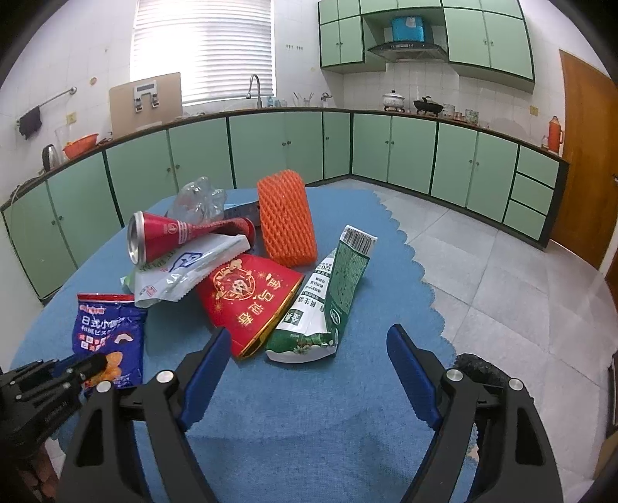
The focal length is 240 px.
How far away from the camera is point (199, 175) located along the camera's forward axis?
4.635 ft

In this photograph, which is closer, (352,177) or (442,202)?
(442,202)

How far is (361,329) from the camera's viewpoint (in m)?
0.20

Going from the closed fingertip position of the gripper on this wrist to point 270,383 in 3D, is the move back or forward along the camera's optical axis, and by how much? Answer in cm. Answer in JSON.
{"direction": "forward", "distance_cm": 2.7}

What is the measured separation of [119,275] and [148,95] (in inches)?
63.04

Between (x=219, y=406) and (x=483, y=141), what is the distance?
211.9cm

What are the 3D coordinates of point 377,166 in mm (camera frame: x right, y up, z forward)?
(685, 985, 2192)

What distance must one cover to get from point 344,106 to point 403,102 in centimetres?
97.4

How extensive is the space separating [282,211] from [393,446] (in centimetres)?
25.2

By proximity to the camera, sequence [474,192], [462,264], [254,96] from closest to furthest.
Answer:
[462,264] → [474,192] → [254,96]

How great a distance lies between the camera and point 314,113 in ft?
5.91

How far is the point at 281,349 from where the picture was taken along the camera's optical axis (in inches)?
6.45

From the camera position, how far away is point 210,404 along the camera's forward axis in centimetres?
13.8

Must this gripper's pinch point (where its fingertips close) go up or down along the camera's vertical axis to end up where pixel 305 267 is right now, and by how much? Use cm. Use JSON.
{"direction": "up", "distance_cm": 3.2}

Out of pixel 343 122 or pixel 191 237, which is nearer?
pixel 191 237

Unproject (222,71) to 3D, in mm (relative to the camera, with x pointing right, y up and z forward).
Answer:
(-785, 1735, 1502)

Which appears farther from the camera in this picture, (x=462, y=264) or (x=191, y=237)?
(x=462, y=264)

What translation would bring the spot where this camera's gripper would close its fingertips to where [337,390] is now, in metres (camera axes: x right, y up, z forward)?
(0.019, -0.053, 0.021)

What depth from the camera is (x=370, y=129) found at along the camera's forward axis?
2.04 meters

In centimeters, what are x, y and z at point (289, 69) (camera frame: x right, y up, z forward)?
(-21.8, 207.8, 191.3)

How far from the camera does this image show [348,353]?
0.18m

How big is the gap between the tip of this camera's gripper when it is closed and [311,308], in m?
0.05

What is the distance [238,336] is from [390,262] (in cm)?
18.7

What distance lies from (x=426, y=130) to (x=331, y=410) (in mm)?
2185

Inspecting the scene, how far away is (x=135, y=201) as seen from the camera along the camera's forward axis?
1.16 m

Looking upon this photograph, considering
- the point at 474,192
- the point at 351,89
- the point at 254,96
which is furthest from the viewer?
the point at 351,89

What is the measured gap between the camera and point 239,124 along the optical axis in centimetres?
142.4
